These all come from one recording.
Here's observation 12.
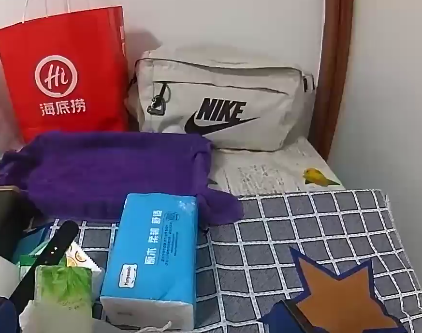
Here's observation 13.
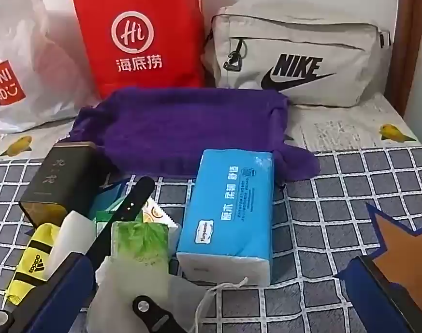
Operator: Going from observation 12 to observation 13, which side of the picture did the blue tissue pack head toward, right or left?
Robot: Right.
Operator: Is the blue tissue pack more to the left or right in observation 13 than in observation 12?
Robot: Right.
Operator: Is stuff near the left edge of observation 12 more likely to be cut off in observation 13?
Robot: No.
